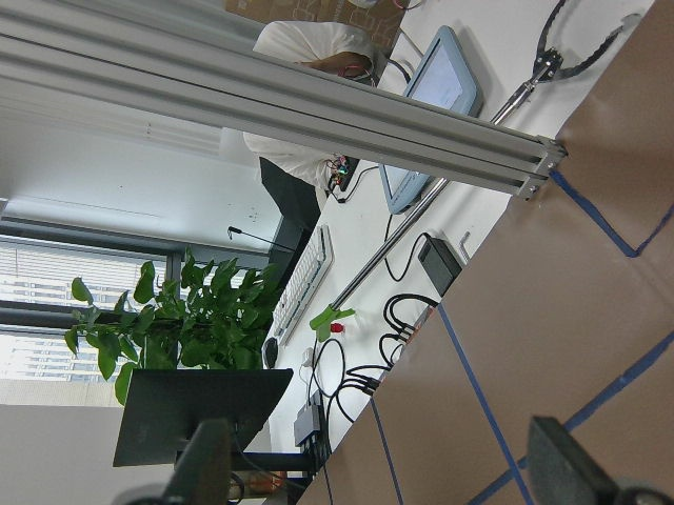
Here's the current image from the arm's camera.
The camera is separated from the spot at pixel x=281, y=44 by 59.0 inches.
The depth of the spot at pixel x=189, y=441 is 44.5 inches.
The spot at pixel x=390, y=274 is at a depth of 38.9 inches.
Of the pair the spot at pixel x=554, y=59 and the spot at pixel x=304, y=290, the one farther out is the spot at pixel x=304, y=290.
Of the spot at pixel x=542, y=481 and the spot at pixel x=368, y=184, nearest the camera position is the spot at pixel x=542, y=481.
The straight-line distance between the spot at pixel x=189, y=441 and the spot at pixel x=304, y=290 is 18.9 inches.
